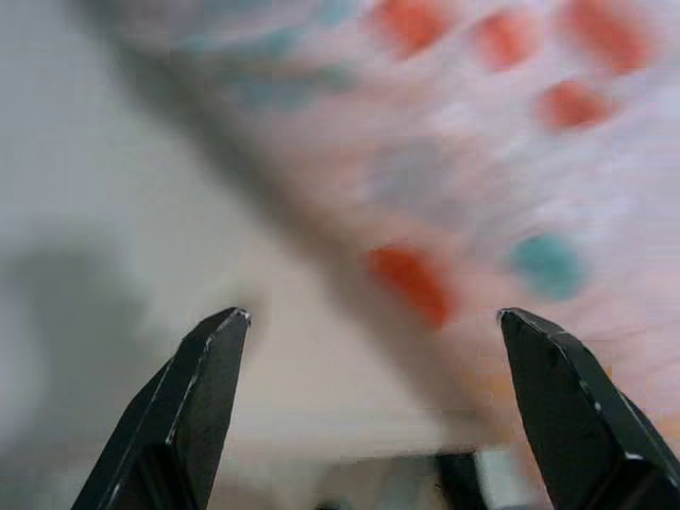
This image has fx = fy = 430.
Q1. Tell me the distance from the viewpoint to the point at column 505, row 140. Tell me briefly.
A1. Its depth is about 18.9 centimetres.

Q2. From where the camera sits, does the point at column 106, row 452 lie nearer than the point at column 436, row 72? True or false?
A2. True

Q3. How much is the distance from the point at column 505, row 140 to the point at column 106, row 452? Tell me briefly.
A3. It comes to 18.1 centimetres.

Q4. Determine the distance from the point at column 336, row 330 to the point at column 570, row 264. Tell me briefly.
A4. That's roughly 15.9 centimetres.

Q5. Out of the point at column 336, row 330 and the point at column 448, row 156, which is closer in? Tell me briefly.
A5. Should be the point at column 448, row 156.

